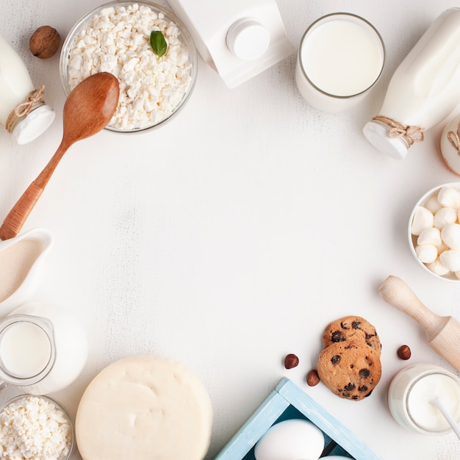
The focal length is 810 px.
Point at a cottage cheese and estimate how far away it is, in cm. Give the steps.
Pixel: (134, 62)
Edge pixels: (94, 15), (173, 111)
Apparent span = sqrt((173 - 94)^2 + (111 - 15)^2) = 124 px
Real span: about 11.4 cm
Distance = focal length * real span / apparent span = 810 * 11.4 / 124 = 74.5 cm
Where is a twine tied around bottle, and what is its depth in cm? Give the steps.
Pixel: (402, 130)
Edge pixels: (373, 117), (423, 139)
Apparent span = sqrt((423 - 373)^2 + (139 - 117)^2) = 55 px
Real span: about 5.1 cm
Distance = focal length * real span / apparent span = 810 * 5.1 / 55 = 75.1 cm
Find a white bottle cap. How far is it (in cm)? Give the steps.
Pixel: (385, 140)
Edge pixels: (364, 126), (405, 156)
Apparent span = sqrt((405 - 364)^2 + (156 - 126)^2) = 51 px
Real span: about 4.7 cm
Distance = focal length * real span / apparent span = 810 * 4.7 / 51 = 74.6 cm
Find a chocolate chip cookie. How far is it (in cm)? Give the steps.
Pixel: (350, 369)
Edge pixels: (318, 358), (379, 379)
Apparent span = sqrt((379 - 318)^2 + (379 - 358)^2) = 65 px
Real span: about 6.2 cm
Distance = focal length * real span / apparent span = 810 * 6.2 / 65 = 77.3 cm
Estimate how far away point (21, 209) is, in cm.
75.1
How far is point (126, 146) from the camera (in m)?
0.795
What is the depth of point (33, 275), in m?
0.751
